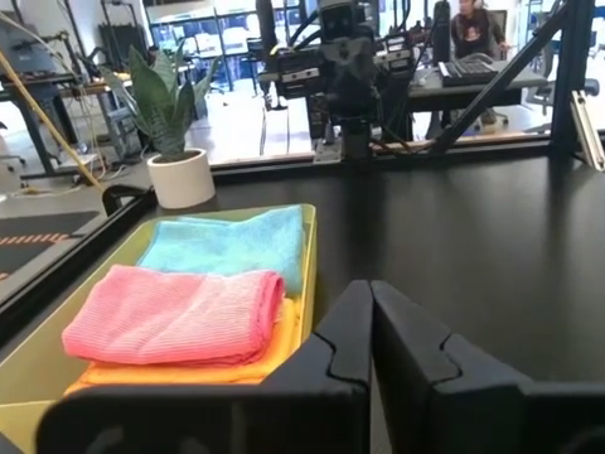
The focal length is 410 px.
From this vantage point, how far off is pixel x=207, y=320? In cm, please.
Maybe 29.0 cm.

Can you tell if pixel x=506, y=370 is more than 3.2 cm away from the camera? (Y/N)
Y.

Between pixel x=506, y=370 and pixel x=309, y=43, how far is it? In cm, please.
Somewhere around 55.6 cm.

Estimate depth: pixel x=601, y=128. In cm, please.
It's about 67.7 cm away.

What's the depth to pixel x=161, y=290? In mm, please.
Looks like 332 mm.

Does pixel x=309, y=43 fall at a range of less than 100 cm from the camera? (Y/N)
Y.

